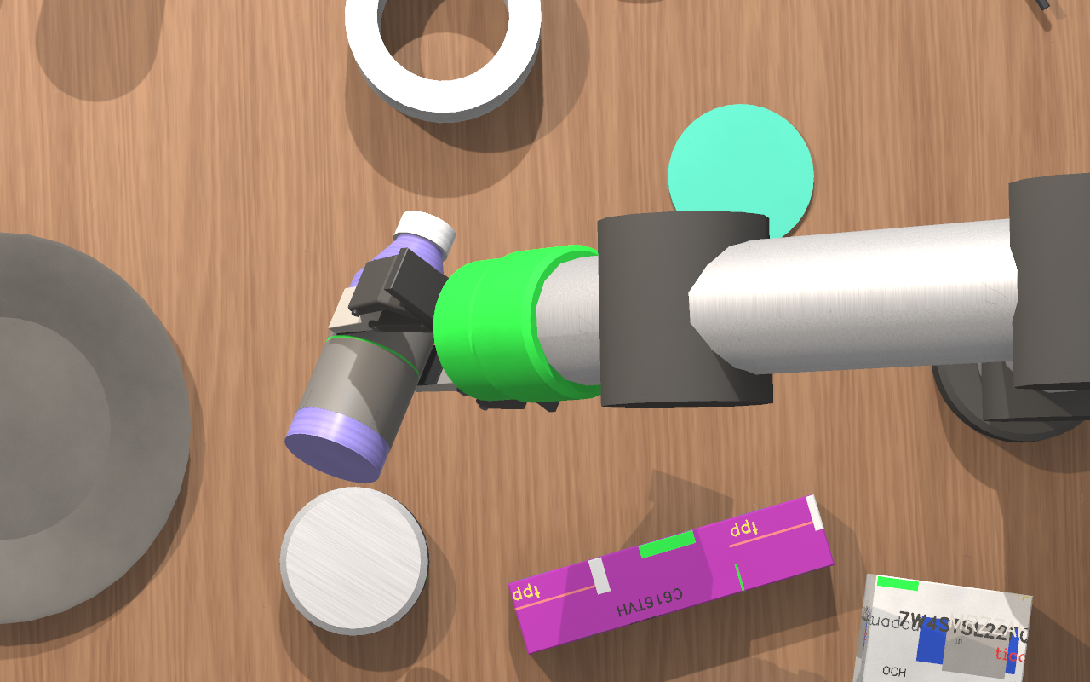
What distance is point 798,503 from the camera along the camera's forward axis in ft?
6.371

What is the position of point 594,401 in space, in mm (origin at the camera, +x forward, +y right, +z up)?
(1980, 29, -36)

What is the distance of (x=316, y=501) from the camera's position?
1.943 meters

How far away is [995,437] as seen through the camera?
1966mm

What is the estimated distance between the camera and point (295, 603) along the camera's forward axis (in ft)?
6.366

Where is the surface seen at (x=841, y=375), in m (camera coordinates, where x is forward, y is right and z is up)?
(1.982, 0.174, -0.020)

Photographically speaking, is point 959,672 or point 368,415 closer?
point 368,415

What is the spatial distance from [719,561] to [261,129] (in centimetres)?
36.9

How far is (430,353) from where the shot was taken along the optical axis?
1748 millimetres

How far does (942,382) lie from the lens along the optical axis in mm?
1950

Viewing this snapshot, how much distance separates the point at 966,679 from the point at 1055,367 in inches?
21.50

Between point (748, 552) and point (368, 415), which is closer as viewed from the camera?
point (368, 415)

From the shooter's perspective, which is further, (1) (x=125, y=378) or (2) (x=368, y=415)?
(1) (x=125, y=378)

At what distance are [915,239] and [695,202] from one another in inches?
20.54

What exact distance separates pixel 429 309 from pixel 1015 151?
0.481m

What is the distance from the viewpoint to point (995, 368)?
182.8 cm

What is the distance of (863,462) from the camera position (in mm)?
1979

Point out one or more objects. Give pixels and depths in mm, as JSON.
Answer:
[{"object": "coaster", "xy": [742, 166], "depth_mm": 1984}, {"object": "box", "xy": [671, 574], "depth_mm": 1939}]
